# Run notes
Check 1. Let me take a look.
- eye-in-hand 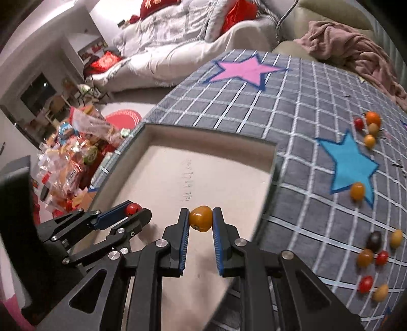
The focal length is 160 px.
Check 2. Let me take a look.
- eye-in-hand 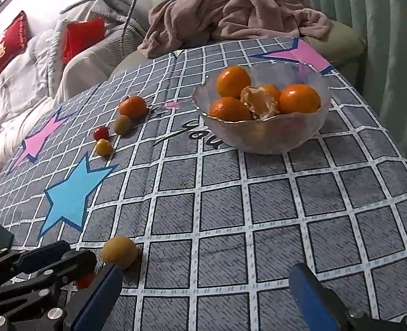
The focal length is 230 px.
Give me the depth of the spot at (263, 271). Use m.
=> Roughly 0.128 meters
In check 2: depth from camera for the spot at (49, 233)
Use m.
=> Roughly 0.208 meters
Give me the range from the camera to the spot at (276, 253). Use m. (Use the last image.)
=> Roughly 0.134 meters
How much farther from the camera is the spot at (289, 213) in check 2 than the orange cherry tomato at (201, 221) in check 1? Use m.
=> 0.033 meters
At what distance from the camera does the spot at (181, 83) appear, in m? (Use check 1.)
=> Roughly 0.348 meters
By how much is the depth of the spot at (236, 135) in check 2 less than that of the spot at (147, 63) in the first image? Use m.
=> 0.919 meters
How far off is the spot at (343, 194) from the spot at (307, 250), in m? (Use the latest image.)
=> Roughly 0.057 meters
